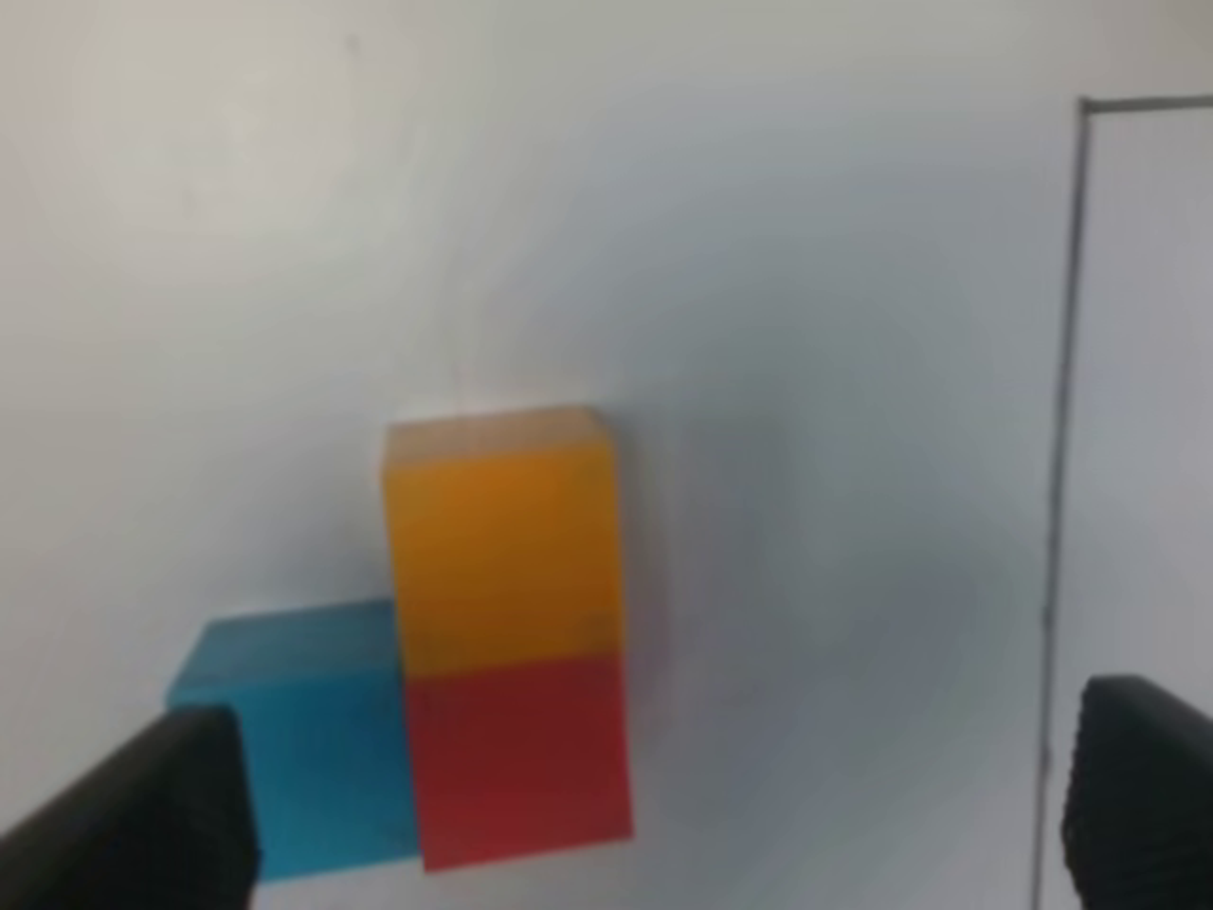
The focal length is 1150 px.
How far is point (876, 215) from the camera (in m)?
0.242
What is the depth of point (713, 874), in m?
0.274
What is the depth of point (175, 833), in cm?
10.2
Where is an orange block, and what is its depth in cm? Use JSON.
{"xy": [503, 512], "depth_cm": 19.7}
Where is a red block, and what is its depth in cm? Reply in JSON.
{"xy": [520, 747], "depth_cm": 20.6}
